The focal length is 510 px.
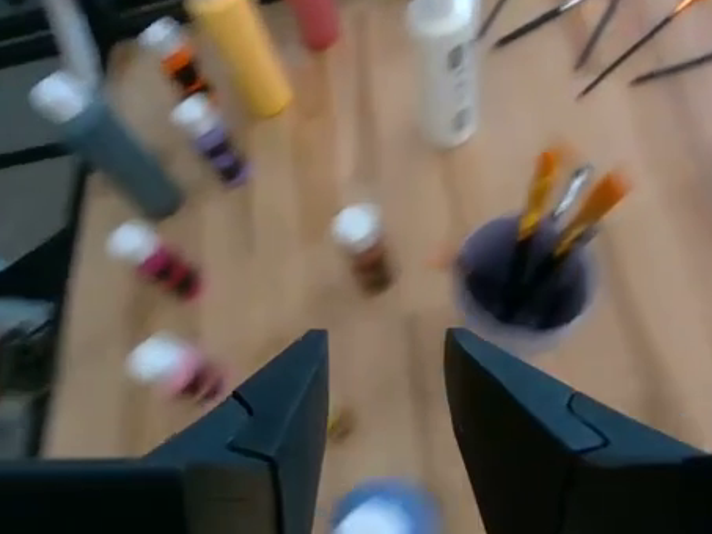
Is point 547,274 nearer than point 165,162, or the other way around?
point 547,274

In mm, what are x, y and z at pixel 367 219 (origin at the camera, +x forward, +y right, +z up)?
(348, 7, 33)

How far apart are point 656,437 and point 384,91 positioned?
1.629 feet

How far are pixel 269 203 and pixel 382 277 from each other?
0.150 meters

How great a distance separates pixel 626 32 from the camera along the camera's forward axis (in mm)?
491

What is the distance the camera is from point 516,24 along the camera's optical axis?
0.521 meters

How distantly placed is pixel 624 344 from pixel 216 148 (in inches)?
14.54

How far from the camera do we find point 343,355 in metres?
0.415

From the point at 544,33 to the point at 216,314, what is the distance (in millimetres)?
422

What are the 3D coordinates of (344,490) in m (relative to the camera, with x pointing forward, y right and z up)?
(0.374, -0.008, -0.165)

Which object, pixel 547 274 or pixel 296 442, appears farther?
pixel 547 274

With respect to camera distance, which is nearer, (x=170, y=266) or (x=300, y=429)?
(x=300, y=429)

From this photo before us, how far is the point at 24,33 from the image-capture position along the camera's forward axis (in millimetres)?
654

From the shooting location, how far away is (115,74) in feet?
1.988

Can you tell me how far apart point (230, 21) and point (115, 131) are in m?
0.133

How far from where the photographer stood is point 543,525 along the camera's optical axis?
0.217 ft

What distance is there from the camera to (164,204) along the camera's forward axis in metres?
0.486

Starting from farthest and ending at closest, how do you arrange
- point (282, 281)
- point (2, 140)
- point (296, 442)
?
point (2, 140)
point (282, 281)
point (296, 442)

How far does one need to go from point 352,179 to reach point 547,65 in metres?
0.221

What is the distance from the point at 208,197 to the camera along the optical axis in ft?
1.658

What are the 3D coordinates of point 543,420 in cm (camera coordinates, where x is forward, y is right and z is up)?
(6.7, 2.5, -2.0)

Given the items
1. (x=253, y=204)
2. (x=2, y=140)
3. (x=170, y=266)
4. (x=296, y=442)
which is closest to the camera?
(x=296, y=442)

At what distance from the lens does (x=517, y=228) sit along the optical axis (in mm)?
297
